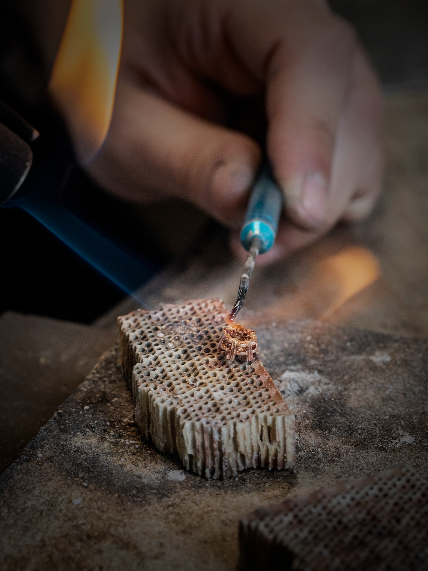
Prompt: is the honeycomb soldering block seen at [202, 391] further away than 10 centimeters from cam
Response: Yes

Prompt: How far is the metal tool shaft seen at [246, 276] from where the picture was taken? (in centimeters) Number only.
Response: 22.5

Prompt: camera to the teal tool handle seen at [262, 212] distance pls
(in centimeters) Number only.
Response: 25.1

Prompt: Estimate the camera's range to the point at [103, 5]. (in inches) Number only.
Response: 11.9

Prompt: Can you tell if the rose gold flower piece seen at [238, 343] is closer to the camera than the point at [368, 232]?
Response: Yes

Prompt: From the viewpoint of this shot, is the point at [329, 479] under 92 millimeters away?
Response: No

